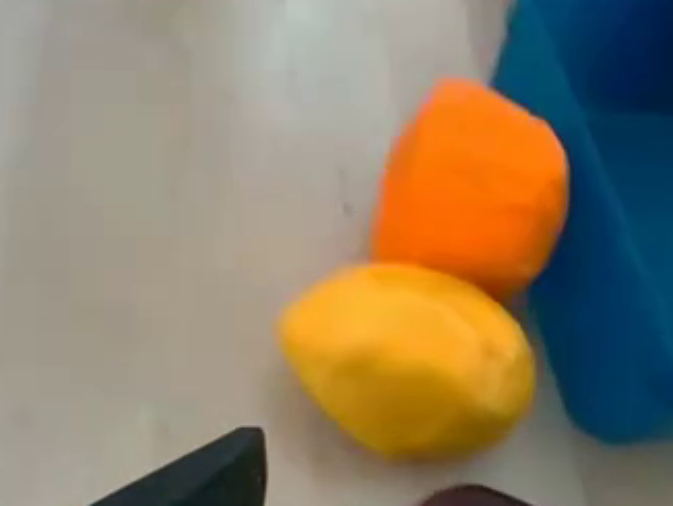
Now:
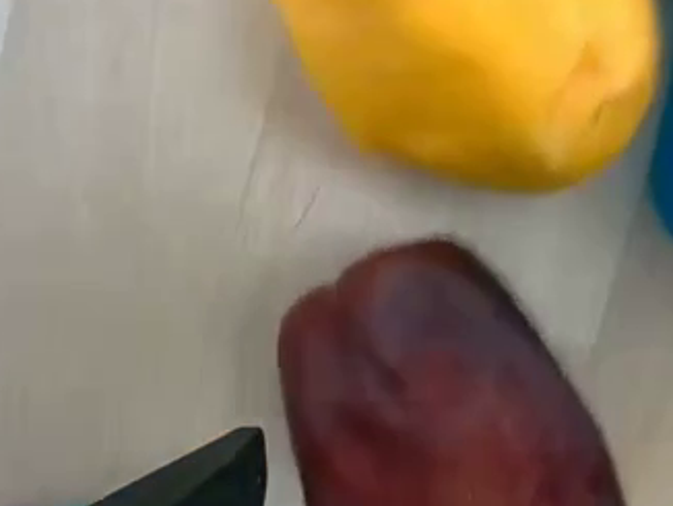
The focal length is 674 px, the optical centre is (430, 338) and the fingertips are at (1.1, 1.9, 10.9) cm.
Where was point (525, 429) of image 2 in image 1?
out of view
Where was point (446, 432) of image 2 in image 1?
out of view
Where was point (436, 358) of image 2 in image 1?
out of view
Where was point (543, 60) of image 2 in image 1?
[465, 359]
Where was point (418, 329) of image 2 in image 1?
out of view
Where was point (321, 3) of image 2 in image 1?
[336, 379]
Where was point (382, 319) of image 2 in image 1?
out of view
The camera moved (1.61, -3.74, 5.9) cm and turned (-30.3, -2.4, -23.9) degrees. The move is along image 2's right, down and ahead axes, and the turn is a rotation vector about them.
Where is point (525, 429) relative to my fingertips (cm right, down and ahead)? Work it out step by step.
Match in image 1: out of view, so can't triangulate
Depth ≈ 12.9 cm
Right of the camera = (x − centre x) × depth ÷ focal length = (525 − 430) × 12.9 ÷ 674 = 1.8 cm
Down from the camera = (y − centre y) × depth ÷ focal length = (429 − 338) × 12.9 ÷ 674 = 1.7 cm
Offset = (right, down, depth) − fingertips = (1.8, 1.7, 12.9) − (1.1, 1.9, 10.9) = (0.7, -0.2, 2.0) cm
If I closed now, would that point be between the fingertips? no
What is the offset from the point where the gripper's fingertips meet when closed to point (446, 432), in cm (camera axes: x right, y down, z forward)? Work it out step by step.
Match in image 1: out of view, so can't triangulate
Depth ≈ 12.4 cm
Right of the camera = (x − centre x) × depth ÷ focal length = (446 − 430) × 12.4 ÷ 674 = 0.3 cm
Down from the camera = (y − centre y) × depth ÷ focal length = (432 − 338) × 12.4 ÷ 674 = 1.7 cm
Offset = (right, down, depth) − fingertips = (0.3, 1.7, 12.4) − (1.1, 1.9, 10.9) = (-0.8, -0.2, 1.5) cm
If I closed now, would that point be between the fingertips? maybe
